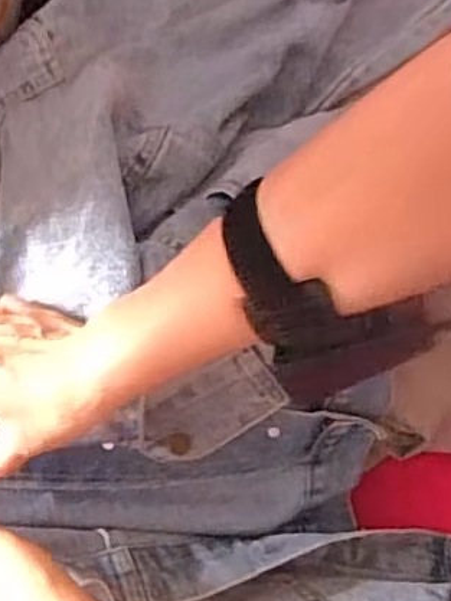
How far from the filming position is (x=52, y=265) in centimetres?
46.9

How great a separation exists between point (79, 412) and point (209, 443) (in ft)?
0.455

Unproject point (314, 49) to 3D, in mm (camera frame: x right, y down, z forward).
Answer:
(57, -166, 597)

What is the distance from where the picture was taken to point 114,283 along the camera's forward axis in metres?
0.445

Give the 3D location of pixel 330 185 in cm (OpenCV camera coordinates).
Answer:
(3.6, -4.0, 31.0)

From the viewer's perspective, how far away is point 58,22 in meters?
0.521

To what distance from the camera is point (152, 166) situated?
0.506 metres

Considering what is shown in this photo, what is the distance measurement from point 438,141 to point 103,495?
0.319 m

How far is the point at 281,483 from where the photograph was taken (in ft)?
1.841

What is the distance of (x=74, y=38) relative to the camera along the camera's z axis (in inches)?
20.65

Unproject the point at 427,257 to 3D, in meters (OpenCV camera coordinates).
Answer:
(0.071, -0.014, 0.310)

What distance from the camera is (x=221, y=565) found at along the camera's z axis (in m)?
0.514

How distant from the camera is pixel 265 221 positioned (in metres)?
0.333

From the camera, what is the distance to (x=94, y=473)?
0.510 meters

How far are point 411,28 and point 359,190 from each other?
0.433 metres
